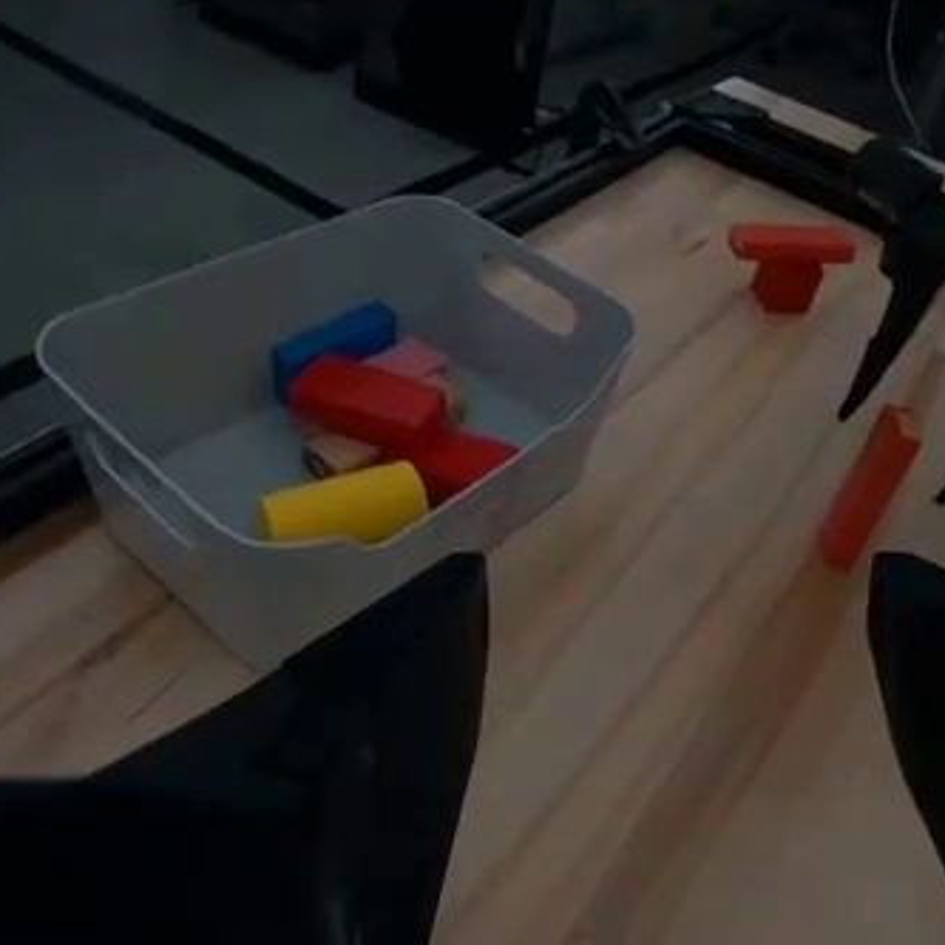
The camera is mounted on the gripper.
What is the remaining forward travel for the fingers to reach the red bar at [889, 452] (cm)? 25.6
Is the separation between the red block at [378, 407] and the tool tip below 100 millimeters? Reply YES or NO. NO
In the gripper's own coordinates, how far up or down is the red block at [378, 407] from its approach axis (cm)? 6.2 down
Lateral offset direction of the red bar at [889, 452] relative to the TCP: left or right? right
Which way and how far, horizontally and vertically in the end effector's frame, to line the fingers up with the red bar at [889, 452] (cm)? 10.6 right; 7.6 down
